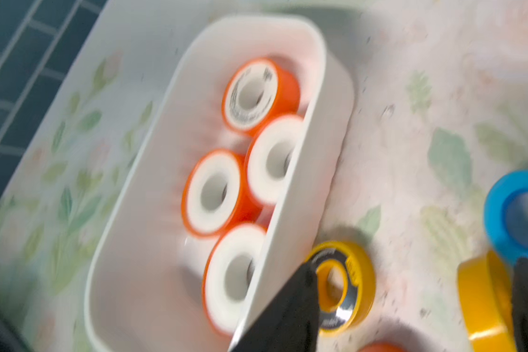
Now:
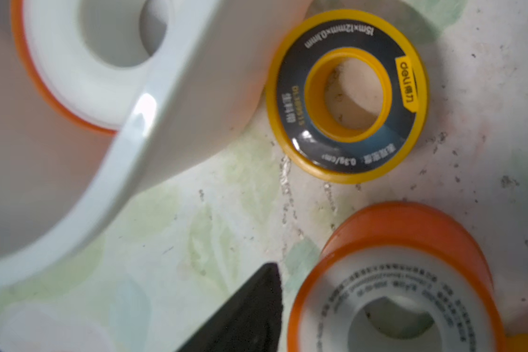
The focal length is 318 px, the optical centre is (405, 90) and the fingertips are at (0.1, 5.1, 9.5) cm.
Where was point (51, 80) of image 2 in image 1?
[213, 317]
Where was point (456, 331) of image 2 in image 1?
out of view
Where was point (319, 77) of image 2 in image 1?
[319, 280]
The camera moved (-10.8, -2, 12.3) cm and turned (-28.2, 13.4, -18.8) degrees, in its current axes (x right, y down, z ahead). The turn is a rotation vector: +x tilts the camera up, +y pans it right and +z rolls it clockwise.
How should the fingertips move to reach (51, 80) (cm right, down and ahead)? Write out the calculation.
Match in image 1: (213, 317)
Lens distortion: small, but non-square pixels can throw off triangulation
Estimated depth ≈ 10.0 cm
Right of the camera = (x - centre x) · depth / focal length = (51 - 405) · 10.0 / 318 = -11.1 cm
Down from the camera = (y - centre y) · depth / focal length = (80 - 90) · 10.0 / 318 = -0.3 cm
Offset = (right, down, depth) - fingertips = (-11.1, -0.3, 10.0) - (0.1, 5.1, 9.5) = (-11.2, -5.4, 0.5) cm
If I closed now, would that point be between the fingertips? no
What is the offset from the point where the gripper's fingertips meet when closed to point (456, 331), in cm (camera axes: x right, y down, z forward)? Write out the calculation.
Match in image 1: out of view, so can't triangulate
Estimated depth ≈ 9.8 cm
Right of the camera ≈ 1.5 cm
Down from the camera ≈ 6.9 cm
Offset = (right, down, depth) - fingertips = (1.5, 6.9, 9.8) - (0.1, 5.1, 9.5) = (1.4, 1.8, 0.3) cm
If I closed now, would that point be between the fingertips? maybe
